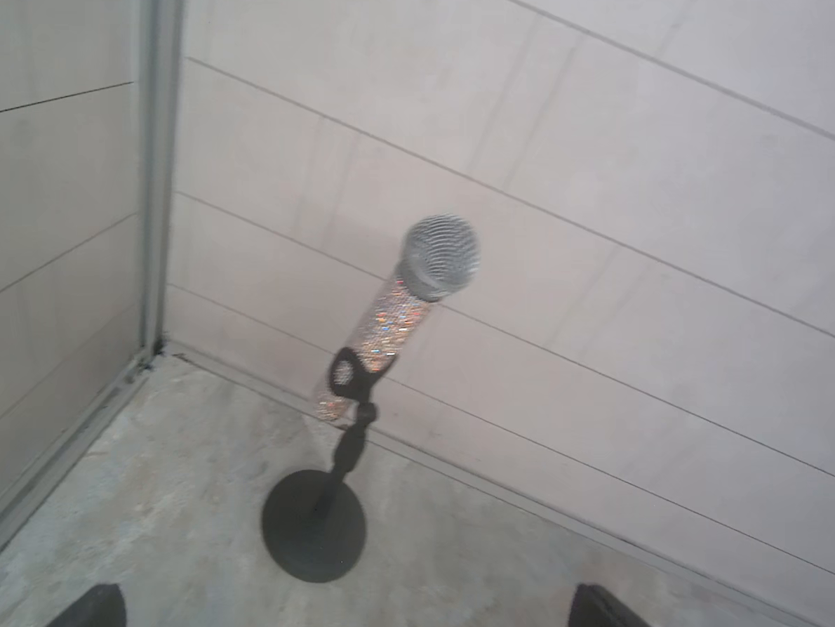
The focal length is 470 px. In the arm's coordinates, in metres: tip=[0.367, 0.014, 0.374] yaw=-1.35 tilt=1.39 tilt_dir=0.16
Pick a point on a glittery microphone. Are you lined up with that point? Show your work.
Glittery microphone: at (424, 297)
Spot straight below the gripper: below the picture
Offset right in the picture ≈ 0.074 m
Offset up in the picture ≈ 0.229 m
Picture right, in the arm's axes = (cos(yaw), sin(yaw)) = (cos(-1.35), sin(-1.35)) = (0.219, -0.976)
Picture up, in the arm's axes = (-sin(yaw), cos(yaw)) = (0.976, 0.219)
Move = offset right × picture right + offset up × picture up = 0.074 × (0.219, -0.976) + 0.229 × (0.976, 0.219) = (0.240, -0.022) m
Target = tip + move = (0.367, 0.014) + (0.240, -0.022) = (0.607, -0.008) m
Length of the move = √(0.240² + (-0.022)²) = 0.241 m
Lined up (within 0.02 m)? 0.241 ≥ 0.02, so no
